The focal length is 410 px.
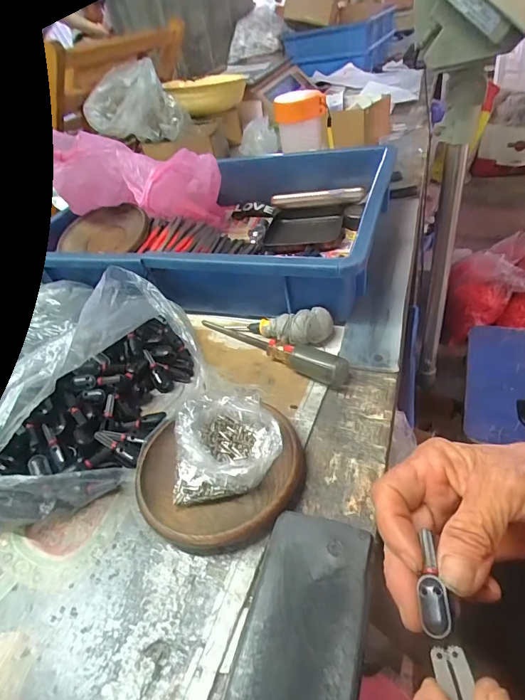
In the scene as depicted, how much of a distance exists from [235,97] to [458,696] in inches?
38.58

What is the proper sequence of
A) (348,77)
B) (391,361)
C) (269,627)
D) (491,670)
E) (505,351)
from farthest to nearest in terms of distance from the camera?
(348,77) → (505,351) → (391,361) → (491,670) → (269,627)

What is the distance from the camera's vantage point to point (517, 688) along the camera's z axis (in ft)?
0.811

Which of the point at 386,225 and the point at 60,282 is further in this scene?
the point at 386,225

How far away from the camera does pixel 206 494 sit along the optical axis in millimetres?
275

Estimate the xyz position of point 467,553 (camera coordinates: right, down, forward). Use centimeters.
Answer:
(9.2, 9.1, 18.5)

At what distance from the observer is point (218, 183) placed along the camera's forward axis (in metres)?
0.537

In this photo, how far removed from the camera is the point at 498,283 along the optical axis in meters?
1.134

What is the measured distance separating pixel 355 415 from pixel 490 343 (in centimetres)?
89.7

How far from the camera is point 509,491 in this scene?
18.8 centimetres

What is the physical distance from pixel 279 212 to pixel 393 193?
0.161 metres

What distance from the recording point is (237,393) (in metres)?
0.361

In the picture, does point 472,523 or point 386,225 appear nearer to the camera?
point 472,523

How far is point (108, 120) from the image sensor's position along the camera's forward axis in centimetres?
73.8

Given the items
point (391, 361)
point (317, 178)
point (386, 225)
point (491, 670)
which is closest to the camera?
point (491, 670)

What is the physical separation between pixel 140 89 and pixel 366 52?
3.021 ft

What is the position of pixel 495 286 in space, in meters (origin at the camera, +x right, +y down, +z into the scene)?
(0.639, -0.175, 1.138)

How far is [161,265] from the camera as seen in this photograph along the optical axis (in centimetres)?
40.9

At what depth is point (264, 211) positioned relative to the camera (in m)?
0.601

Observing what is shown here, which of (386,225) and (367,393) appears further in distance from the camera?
(386,225)

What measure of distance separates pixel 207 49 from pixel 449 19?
0.903 meters

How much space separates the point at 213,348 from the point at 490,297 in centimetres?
101.5

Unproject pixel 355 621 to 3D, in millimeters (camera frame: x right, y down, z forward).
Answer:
(47, 139, 212)
